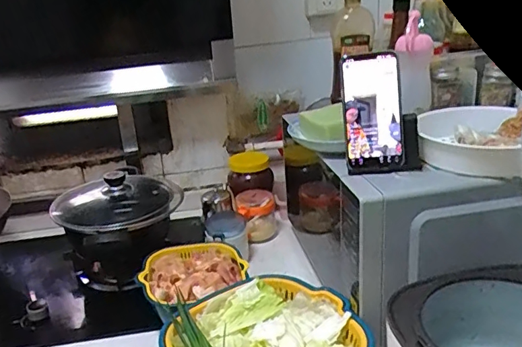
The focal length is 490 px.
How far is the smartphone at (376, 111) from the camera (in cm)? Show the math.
Edges: (371, 52), (378, 170)
Physical size parallel to the image plane ~ 16.1 cm
Size in pixels = sqrt((378 - 371)**2 + (170 - 52)**2) = 118 px
Depth = focal length * physical size / size in pixels = 490 * 16.1 / 118 = 66.9 cm
